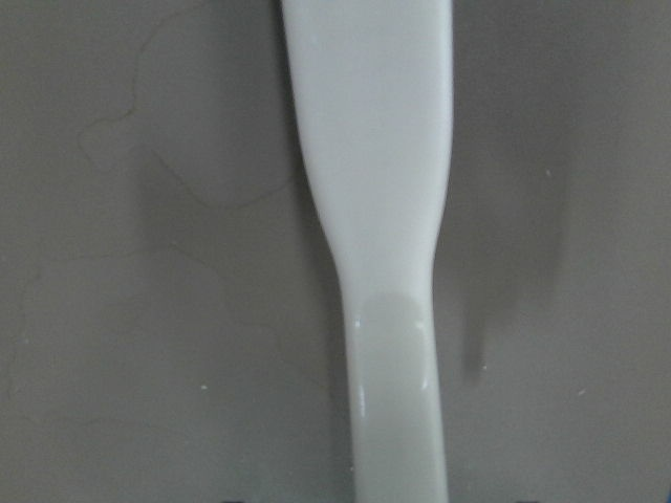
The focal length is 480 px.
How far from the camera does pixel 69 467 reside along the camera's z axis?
0.672 feet

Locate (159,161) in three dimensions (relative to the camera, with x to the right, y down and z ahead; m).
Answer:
(-0.062, -0.031, 0.171)

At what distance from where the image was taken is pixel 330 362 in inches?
7.55

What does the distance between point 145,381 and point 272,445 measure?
5.8 centimetres

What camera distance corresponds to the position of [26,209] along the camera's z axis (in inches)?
6.89

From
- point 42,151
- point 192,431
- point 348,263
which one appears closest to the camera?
point 348,263

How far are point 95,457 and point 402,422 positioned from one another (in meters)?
0.137

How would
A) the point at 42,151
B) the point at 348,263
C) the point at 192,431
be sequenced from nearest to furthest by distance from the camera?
1. the point at 348,263
2. the point at 42,151
3. the point at 192,431

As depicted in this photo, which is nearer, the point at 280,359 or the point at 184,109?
the point at 184,109

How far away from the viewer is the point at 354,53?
0.443 feet

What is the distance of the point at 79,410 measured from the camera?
7.77 inches

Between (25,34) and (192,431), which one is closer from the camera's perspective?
(25,34)

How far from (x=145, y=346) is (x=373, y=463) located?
0.099 metres

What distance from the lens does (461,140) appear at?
169mm

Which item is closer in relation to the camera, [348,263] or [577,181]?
[348,263]

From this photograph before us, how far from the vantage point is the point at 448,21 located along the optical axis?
143mm

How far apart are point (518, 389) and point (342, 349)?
73 mm

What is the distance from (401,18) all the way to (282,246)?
0.283 feet

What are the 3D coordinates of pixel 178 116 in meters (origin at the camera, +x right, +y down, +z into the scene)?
(-0.054, -0.046, 0.166)

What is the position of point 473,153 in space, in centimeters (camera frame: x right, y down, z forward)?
(4.8, -3.4, 17.0)

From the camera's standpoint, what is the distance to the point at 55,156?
170 mm

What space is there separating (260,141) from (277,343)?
0.253ft

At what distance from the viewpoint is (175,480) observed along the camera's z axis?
206mm
